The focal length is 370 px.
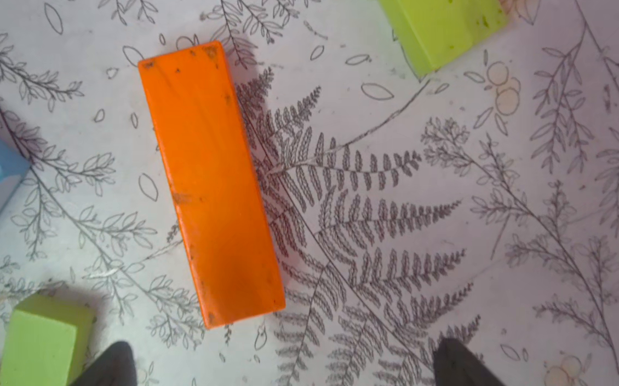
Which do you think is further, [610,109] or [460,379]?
[610,109]

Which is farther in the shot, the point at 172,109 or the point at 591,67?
the point at 591,67

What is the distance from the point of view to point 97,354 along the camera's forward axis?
0.143 meters

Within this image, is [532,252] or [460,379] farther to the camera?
[532,252]

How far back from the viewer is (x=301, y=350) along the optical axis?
0.494 ft

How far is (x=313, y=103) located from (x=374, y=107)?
0.076 feet

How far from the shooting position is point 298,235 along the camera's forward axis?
5.67 inches

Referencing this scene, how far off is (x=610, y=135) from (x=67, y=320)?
212 millimetres

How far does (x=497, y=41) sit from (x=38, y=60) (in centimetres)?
17.1

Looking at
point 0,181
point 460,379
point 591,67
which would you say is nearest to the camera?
point 460,379

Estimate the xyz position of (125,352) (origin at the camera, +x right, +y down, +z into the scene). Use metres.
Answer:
(-0.047, 0.037, 0.094)

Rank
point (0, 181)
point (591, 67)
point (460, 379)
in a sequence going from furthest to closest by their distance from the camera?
point (591, 67)
point (0, 181)
point (460, 379)

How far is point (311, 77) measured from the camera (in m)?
0.136

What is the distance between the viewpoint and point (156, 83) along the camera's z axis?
0.385 ft

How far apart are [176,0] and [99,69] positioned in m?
0.037

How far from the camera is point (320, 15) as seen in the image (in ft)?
0.436

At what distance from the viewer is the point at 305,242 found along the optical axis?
14.5 centimetres

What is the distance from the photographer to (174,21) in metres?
0.128

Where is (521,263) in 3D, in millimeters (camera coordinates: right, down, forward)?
(82, 25, 154)

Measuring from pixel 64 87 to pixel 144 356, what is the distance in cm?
10.1

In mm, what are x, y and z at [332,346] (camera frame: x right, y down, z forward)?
(8, 55, 152)

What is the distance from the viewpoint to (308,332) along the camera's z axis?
0.492 ft

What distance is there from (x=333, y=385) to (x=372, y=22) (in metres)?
0.132
